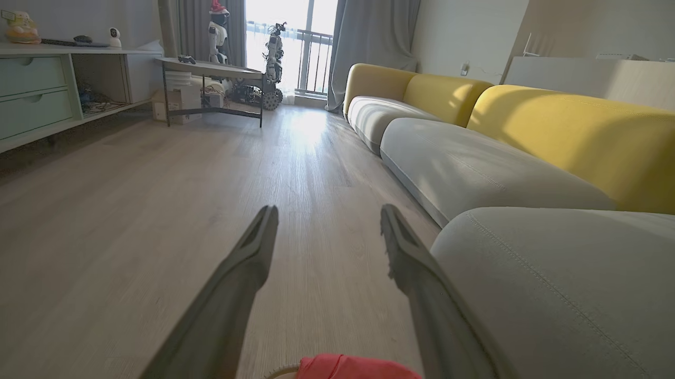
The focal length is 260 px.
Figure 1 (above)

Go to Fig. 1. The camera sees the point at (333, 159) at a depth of 180 centimeters.
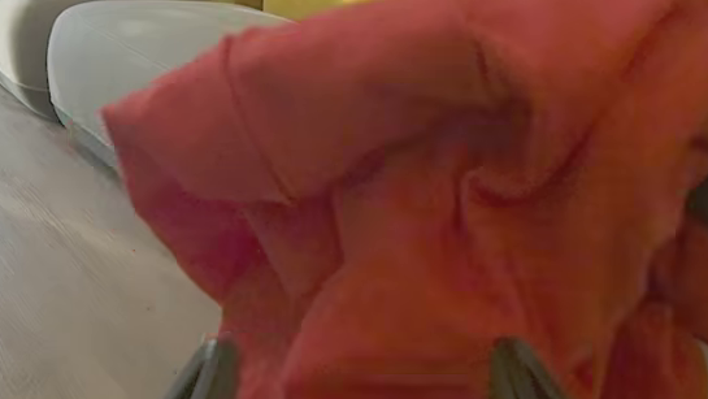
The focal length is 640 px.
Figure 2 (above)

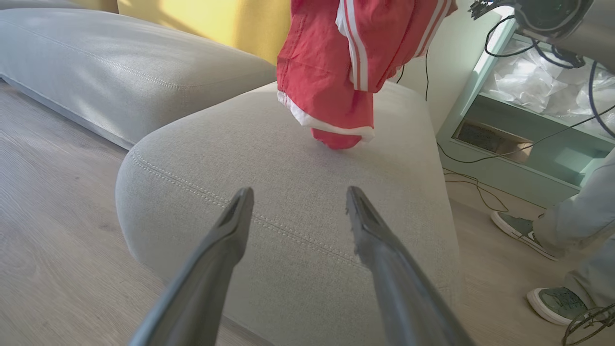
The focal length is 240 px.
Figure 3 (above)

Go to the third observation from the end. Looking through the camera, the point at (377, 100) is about 247 centimeters away.
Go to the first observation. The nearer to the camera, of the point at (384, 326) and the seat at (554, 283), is the seat at (554, 283).
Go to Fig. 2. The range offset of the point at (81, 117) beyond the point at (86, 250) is 27 centimeters.
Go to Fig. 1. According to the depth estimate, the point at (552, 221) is 55 centimeters from the camera.
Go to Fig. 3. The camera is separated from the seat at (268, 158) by 36 centimeters.
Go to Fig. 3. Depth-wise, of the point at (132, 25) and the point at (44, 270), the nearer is the point at (44, 270).
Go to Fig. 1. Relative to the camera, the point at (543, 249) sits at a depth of 46 centimeters.
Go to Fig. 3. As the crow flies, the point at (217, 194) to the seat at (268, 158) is 9 centimeters.
